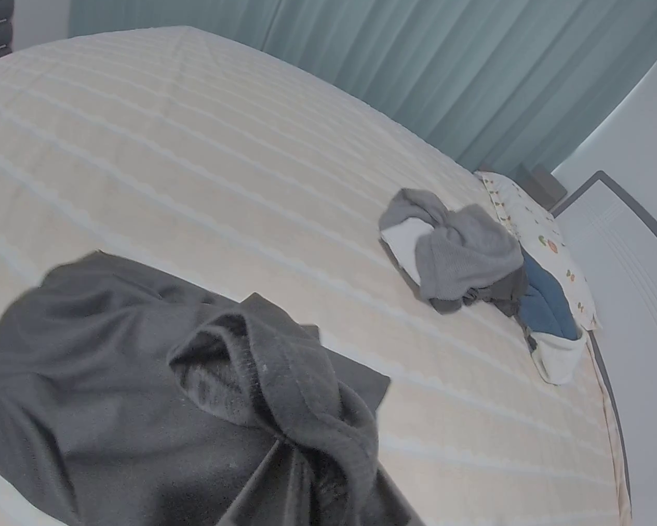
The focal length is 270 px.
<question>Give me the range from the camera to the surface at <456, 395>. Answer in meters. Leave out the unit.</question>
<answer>0.288</answer>
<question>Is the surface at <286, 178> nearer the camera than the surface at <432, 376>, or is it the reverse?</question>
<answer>surface at <432, 376></answer>
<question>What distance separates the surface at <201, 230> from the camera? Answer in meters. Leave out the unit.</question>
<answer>0.273</answer>
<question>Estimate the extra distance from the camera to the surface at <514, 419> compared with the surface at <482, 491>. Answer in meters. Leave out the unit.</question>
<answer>0.094</answer>
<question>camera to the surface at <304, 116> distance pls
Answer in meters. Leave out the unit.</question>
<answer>0.618</answer>
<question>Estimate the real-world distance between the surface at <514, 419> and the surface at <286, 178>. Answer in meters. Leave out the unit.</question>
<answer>0.497</answer>
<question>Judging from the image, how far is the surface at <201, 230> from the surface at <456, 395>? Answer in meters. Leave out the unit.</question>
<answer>0.354</answer>
